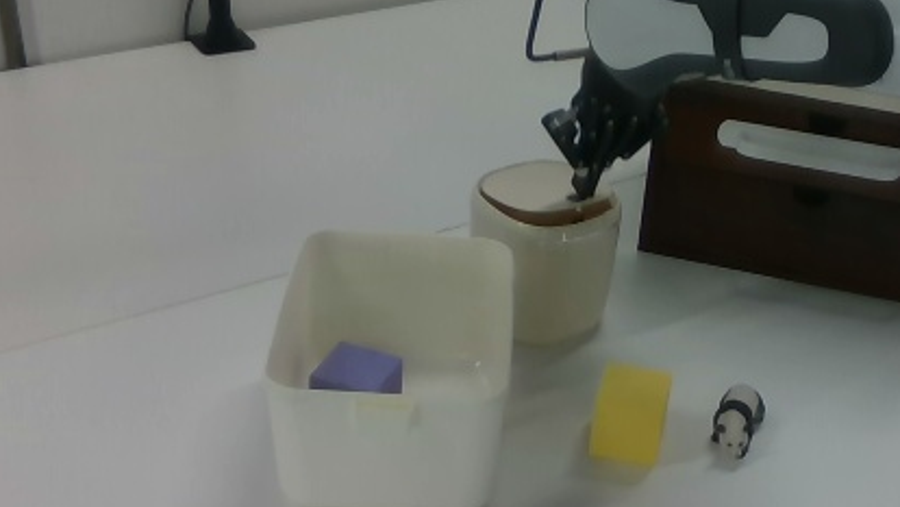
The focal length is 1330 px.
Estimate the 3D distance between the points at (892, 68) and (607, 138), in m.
0.40
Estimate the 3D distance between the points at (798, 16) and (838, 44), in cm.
3.2
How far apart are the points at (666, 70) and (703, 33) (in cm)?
4.9
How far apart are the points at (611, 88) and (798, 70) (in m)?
0.30
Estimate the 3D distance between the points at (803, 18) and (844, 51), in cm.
3.4
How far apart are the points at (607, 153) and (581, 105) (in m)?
0.07
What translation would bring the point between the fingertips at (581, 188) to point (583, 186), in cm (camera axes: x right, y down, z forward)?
0.2, -0.1, -1.5
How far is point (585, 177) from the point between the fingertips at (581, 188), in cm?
2.4
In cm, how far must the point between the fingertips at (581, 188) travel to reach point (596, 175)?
2.9
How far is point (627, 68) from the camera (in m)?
0.92
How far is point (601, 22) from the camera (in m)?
0.92
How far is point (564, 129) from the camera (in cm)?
113.3
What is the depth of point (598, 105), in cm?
112.7
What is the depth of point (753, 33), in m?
0.83
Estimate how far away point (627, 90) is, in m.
1.09
